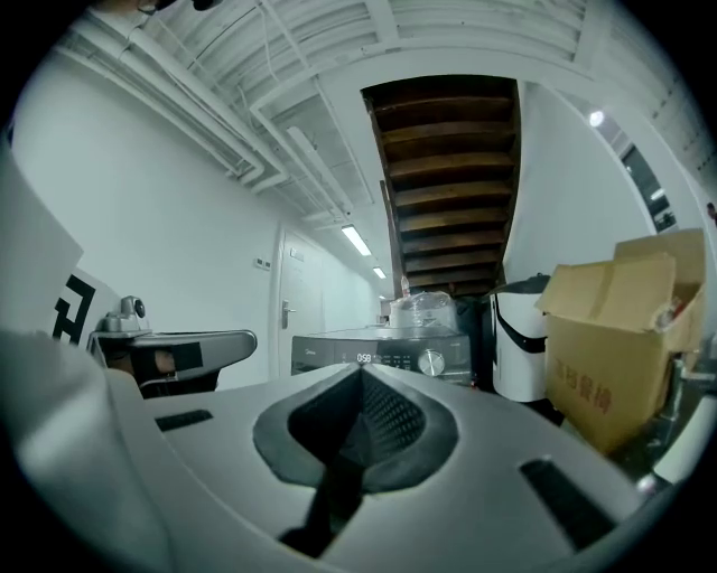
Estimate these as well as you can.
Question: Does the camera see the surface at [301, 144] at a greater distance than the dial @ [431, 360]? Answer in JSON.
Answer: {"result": true}

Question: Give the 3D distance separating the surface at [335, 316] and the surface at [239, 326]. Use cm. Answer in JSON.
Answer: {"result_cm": 182.3}

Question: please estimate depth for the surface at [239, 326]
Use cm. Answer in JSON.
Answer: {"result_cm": 130.7}

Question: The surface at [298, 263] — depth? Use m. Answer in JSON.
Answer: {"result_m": 2.197}

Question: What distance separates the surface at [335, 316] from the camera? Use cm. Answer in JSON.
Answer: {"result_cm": 300.1}

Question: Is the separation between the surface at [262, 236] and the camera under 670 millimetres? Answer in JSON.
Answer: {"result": false}

